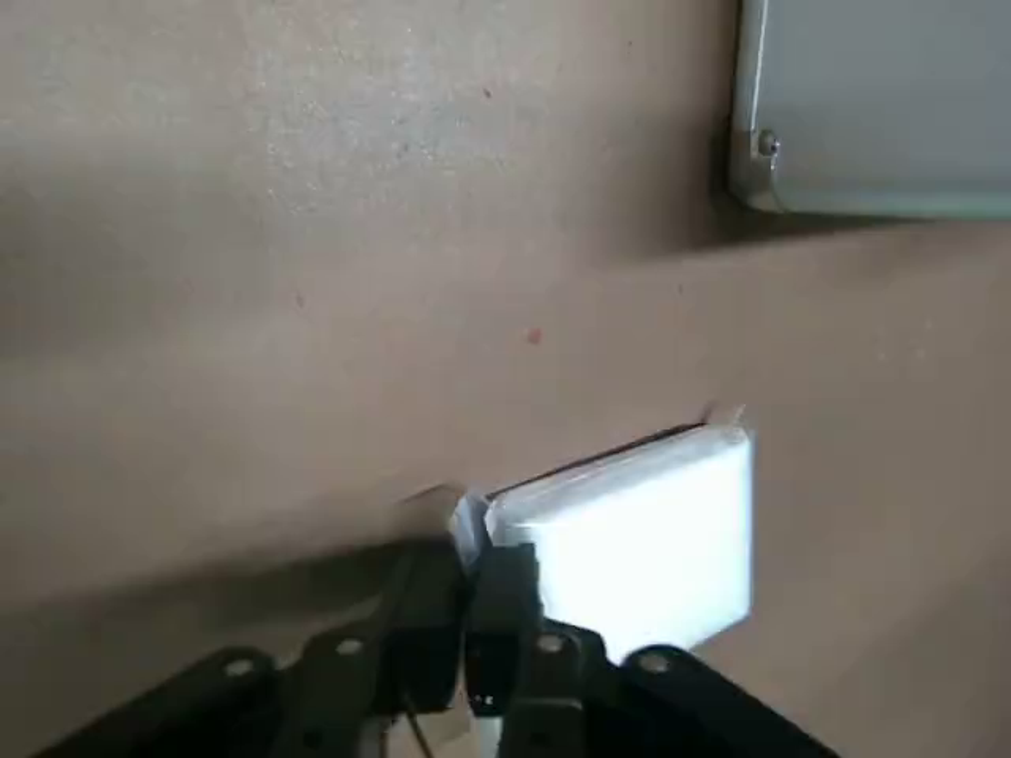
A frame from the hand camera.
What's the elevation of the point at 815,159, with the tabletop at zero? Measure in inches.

about 1.3 inches

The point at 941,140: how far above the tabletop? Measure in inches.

about 2.5 inches

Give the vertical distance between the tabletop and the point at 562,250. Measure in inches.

about 0.0 inches

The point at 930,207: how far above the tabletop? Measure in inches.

about 2.5 inches

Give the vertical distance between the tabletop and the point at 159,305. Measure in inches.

about 0.0 inches

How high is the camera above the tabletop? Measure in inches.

about 5.5 inches

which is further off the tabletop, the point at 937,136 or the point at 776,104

the point at 937,136

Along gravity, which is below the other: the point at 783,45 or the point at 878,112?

the point at 783,45

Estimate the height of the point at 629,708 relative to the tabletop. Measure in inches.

about 3.5 inches

